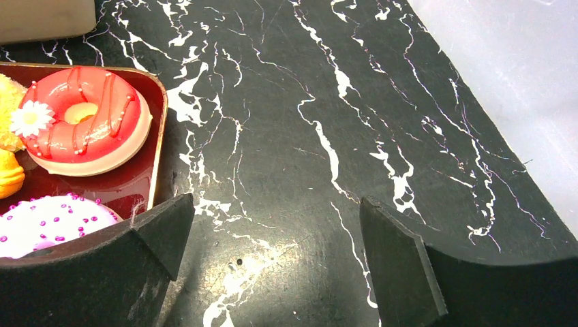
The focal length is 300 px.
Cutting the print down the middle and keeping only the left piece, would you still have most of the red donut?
Yes.

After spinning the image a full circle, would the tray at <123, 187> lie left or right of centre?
Left.

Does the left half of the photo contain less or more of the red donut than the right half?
More.

